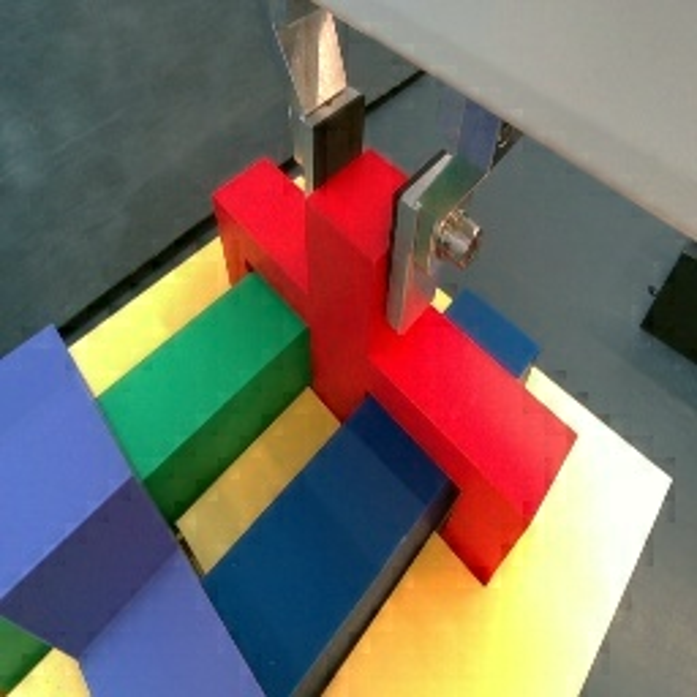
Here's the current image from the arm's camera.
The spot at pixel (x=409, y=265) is 132 millimeters above the table.
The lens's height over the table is 213 millimeters.
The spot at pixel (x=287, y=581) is 78 millimeters above the table.
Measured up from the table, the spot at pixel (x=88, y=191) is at 46 millimeters.
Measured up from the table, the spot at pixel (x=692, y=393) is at 0 millimeters.
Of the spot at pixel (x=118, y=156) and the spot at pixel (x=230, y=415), the spot at pixel (x=230, y=415) is higher.
